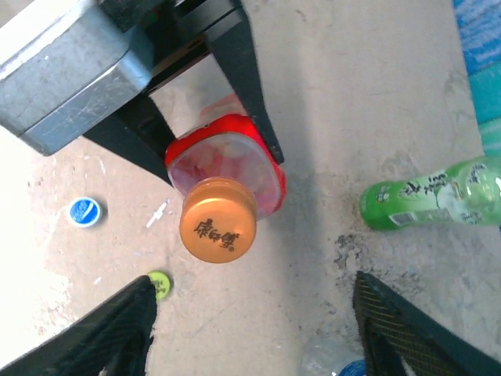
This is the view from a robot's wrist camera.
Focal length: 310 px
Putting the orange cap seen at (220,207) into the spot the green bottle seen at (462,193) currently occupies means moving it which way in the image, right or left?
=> Right
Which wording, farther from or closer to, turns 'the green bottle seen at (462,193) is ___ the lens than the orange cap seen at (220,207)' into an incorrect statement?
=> Closer to
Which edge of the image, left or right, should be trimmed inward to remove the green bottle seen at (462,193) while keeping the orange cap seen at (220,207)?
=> Right
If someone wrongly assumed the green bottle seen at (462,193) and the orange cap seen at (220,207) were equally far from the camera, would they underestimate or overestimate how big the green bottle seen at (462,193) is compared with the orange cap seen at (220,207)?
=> Underestimate
